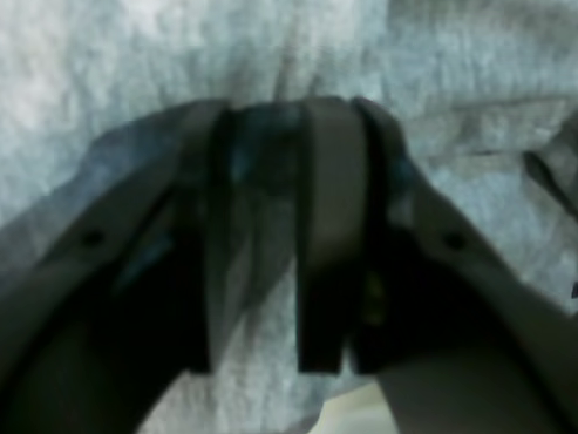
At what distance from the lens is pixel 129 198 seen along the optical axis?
9.5 centimetres

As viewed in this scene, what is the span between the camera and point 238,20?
0.373ft

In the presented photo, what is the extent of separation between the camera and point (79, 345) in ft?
0.244

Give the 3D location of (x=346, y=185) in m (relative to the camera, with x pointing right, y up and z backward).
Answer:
(0.008, 0.005, -0.092)

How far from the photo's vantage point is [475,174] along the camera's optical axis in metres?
0.161

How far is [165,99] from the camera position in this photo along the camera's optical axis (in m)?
0.116

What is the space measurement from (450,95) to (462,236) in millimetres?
59

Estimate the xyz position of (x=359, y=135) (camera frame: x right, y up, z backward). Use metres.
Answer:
(0.011, 0.013, -0.097)

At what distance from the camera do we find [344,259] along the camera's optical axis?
0.300ft

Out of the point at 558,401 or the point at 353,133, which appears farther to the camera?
the point at 353,133

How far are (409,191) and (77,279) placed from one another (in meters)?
0.047

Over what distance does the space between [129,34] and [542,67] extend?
0.091 meters

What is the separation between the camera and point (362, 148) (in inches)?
3.77

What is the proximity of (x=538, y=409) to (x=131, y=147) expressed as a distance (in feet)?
0.269

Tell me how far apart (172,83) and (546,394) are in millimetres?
81

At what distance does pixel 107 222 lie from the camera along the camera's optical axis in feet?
0.293

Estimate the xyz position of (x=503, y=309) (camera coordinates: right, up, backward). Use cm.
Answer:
(2.4, -1.0, -7.2)

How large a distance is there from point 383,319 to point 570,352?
0.109 ft

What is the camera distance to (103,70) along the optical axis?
0.366 feet
